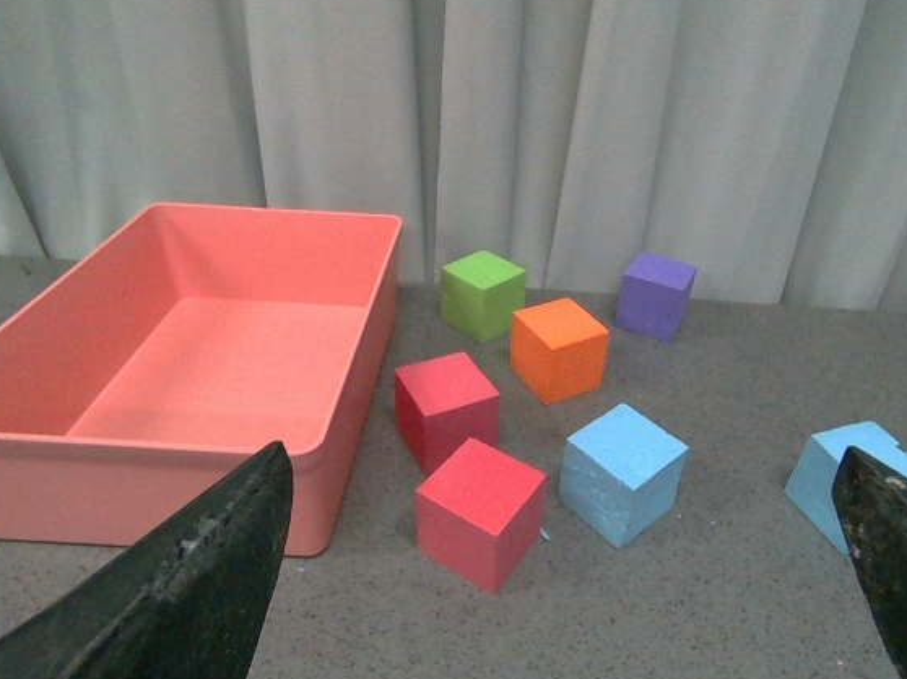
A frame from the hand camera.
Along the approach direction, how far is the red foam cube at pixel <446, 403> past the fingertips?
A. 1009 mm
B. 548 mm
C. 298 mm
C

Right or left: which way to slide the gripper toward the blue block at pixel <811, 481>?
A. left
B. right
B

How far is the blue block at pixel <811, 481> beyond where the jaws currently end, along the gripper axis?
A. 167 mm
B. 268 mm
B

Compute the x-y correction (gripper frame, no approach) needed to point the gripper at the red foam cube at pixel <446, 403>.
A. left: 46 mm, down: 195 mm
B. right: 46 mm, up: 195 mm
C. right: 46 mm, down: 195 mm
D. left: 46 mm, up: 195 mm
A

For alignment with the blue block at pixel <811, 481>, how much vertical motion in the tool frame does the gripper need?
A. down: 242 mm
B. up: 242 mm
A

